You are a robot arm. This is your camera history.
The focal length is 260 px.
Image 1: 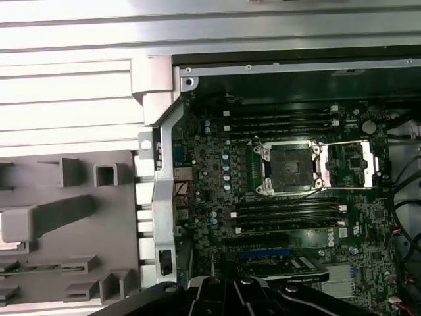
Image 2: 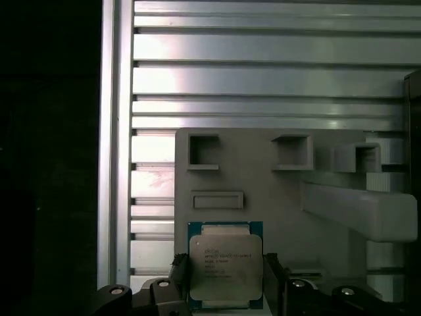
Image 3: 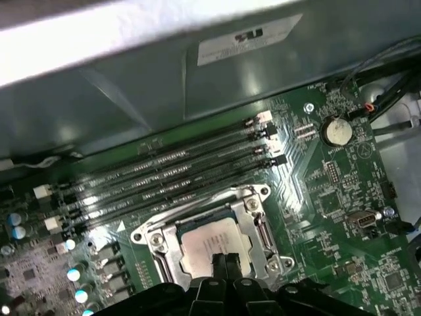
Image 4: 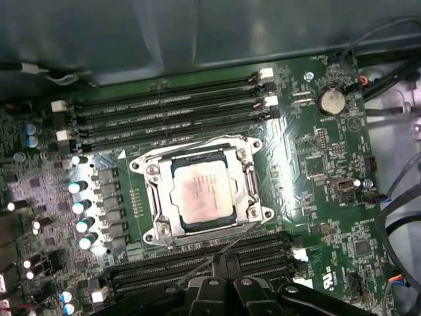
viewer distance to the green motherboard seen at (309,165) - 21.2 centimetres.
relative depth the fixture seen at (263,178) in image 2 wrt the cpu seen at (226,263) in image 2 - 14.2 centimetres.
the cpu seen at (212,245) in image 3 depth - 17.8 centimetres.
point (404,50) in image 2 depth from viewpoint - 30.4 centimetres.
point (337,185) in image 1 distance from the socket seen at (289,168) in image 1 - 7.2 centimetres.
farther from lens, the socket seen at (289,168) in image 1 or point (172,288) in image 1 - The socket seen at (289,168) in image 1.
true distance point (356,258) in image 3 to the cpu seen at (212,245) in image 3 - 11.3 centimetres.
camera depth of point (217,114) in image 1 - 36.3 centimetres.
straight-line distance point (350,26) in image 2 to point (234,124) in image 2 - 18.0 centimetres.
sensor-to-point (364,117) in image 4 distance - 21.6 centimetres.
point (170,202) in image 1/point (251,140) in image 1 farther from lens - Point (251,140) in image 1.
